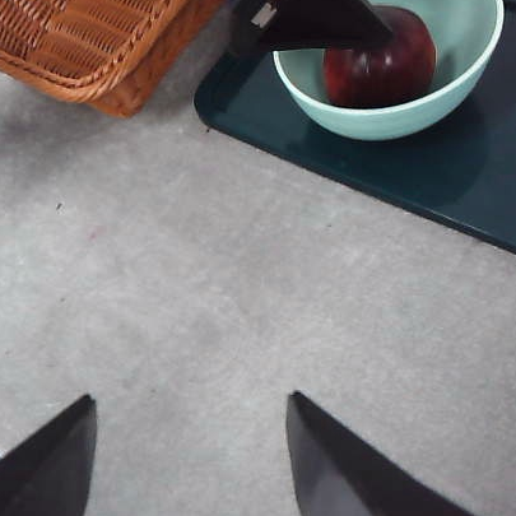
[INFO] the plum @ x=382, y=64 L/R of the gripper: Right.
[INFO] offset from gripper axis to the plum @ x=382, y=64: Right 104 mm, up 65 mm.
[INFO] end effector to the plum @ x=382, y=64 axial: 226 mm.
